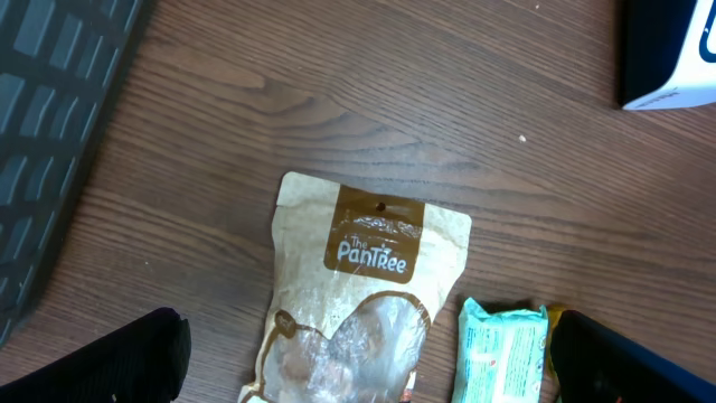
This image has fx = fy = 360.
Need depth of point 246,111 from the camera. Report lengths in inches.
11.0 inches
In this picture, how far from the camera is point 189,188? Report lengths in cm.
27.9 centimeters
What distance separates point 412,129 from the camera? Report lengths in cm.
29.8 centimeters
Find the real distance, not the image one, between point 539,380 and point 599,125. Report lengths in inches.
8.9 inches
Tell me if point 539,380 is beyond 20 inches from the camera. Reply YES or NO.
NO
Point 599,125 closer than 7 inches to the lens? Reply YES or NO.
NO
